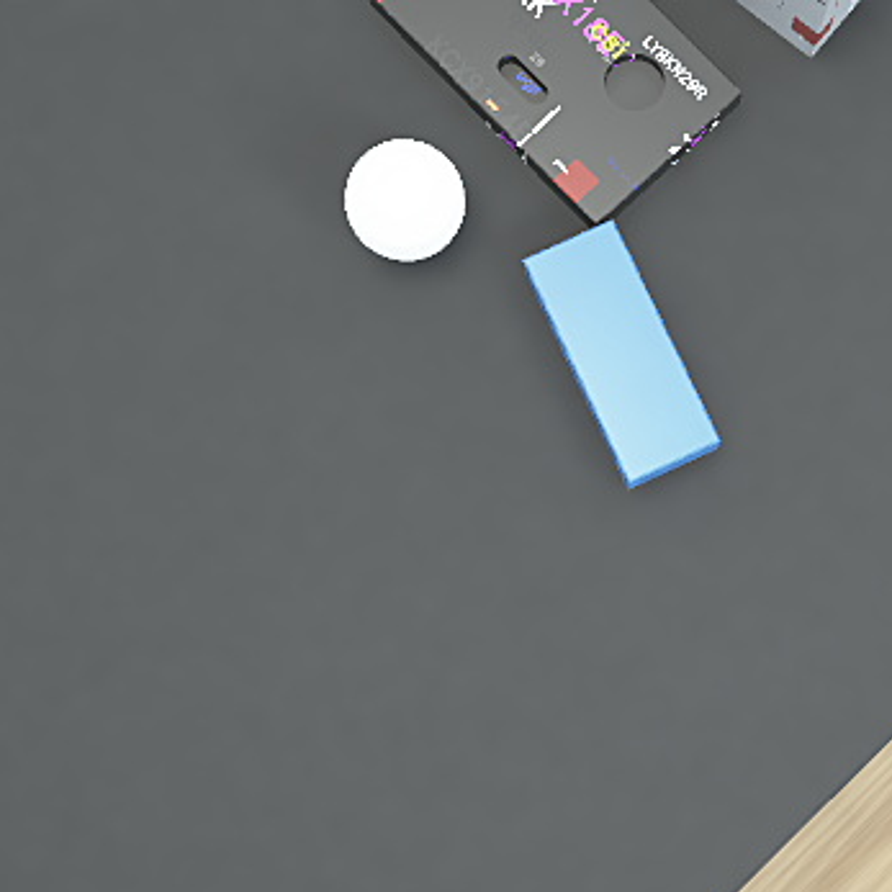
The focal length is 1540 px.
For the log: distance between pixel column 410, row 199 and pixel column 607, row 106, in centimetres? 8.8
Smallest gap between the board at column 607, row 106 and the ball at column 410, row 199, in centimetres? 2.6
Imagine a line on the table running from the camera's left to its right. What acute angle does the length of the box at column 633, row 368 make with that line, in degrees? 66
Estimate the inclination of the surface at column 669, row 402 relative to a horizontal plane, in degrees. 0
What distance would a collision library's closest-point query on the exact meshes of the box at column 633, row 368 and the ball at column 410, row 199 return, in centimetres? 2.6
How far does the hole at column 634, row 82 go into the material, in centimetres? 0.6
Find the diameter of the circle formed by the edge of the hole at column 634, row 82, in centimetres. 2.3
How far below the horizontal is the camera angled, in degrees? 78
